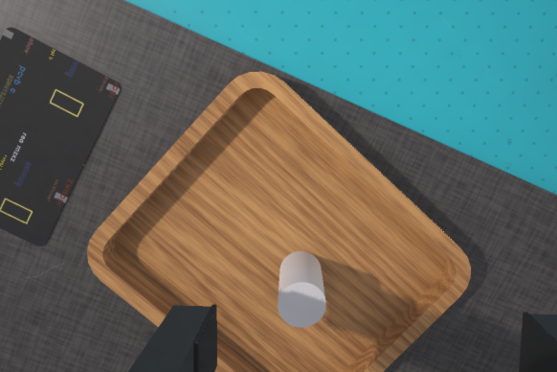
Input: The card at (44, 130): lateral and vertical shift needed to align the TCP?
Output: Approximately 13.9 cm left and 6.4 cm up.
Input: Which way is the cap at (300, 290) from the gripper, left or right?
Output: The cap at (300, 290)? left.
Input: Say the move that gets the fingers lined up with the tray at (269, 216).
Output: The offset is 3.9 cm left and 2.5 cm up.
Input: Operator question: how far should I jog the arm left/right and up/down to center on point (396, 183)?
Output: The offset is 2.1 cm right and 3.9 cm up.
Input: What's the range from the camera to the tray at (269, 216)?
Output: The camera is 19.8 cm from the tray at (269, 216).
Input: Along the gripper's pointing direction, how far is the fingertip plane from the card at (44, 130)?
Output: About 5.4 cm.
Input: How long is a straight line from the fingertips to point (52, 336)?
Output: About 16.0 cm from point (52, 336).
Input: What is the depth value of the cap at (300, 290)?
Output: I'd estimate 17.0 cm.
